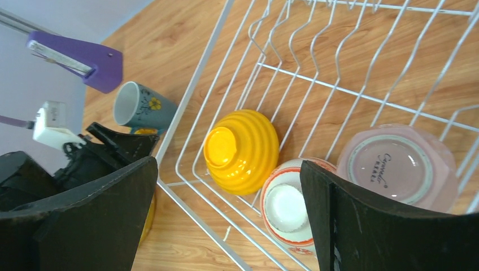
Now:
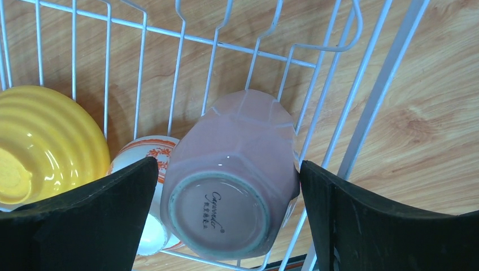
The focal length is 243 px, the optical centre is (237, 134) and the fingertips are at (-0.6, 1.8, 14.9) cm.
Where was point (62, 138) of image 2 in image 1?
[259, 139]
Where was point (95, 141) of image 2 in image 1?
[273, 151]
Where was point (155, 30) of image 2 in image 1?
[341, 89]
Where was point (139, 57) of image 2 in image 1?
[320, 109]
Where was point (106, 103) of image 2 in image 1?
[287, 133]
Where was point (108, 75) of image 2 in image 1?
[295, 115]
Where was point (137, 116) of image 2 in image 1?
[304, 147]
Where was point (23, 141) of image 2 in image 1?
[240, 132]
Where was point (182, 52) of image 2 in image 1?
[355, 108]
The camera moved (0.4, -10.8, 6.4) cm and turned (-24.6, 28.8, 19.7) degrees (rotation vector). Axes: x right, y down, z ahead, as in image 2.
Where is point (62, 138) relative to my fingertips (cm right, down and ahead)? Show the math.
Match in image 1: (259, 139)
Lens distortion: small
Without the rotation = (259, 139) rotated by (24.6, -28.8, -19.7) degrees = (107, 39)
Disparity in y = 39 - 138 = -99 px
Pixels from centre = 39 - 134 = -95 px
Depth = (focal length * move down - pixels from centre * move ahead) / disparity = (243 * (-10.8) - (-95) * 6.4) / (-99) = (-2624.4 - (-608)) / (-99) = -2016.4 / (-99) = 20.4 cm
Right of the camera ~ -14.9 cm
Down from the camera ~ 0.4 cm
Offset = (right, down, depth) - fingertips = (-14.9, 0.4, 20.4) - (-0.6, 1.8, 14.9) = (-14.3, -1.4, 5.5) cm
Between the fingers? no
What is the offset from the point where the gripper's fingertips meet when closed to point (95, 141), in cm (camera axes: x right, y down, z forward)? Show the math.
Match in image 1: (273, 151)
Lens distortion: small
Without the rotation = (273, 151) rotated by (24.6, -28.8, -19.7) degrees = (129, 49)
Disparity in y = 49 - 141 = -92 px
Pixels from centre = 49 - 134 = -85 px
Depth = (focal length * move down - pixels from centre * move ahead) / disparity = (243 * (-10.8) - (-85) * 6.4) / (-92) = (-2624.4 - (-544)) / (-92) = -2080.4 / (-92) = 22.6 cm
Right of the camera = (x - centre x) * depth / focal length = (95 - 237) * 22.6 / 243 = -13.2 cm
Down from the camera = (y - centre y) * depth / focal length = (141 - 134) * 22.6 / 243 = 0.7 cm
Offset = (right, down, depth) - fingertips = (-13.2, 0.7, 22.6) - (-0.6, 1.8, 14.9) = (-12.6, -1.1, 7.7) cm
Between the fingers? no
